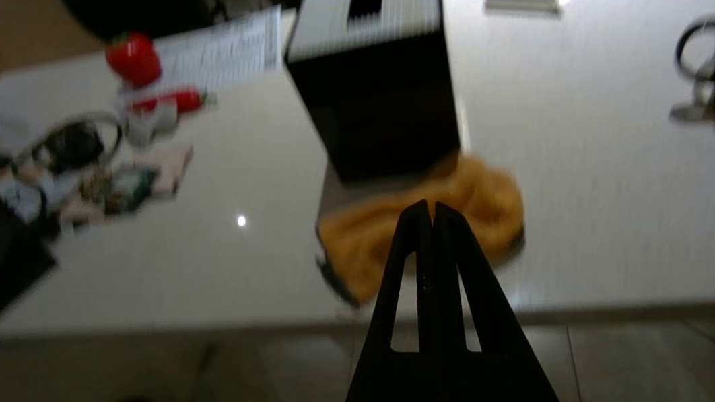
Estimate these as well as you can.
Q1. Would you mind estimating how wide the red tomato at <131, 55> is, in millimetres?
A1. 71 millimeters

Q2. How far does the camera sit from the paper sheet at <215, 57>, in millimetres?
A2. 747 millimeters

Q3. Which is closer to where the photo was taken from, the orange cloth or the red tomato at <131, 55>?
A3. the orange cloth

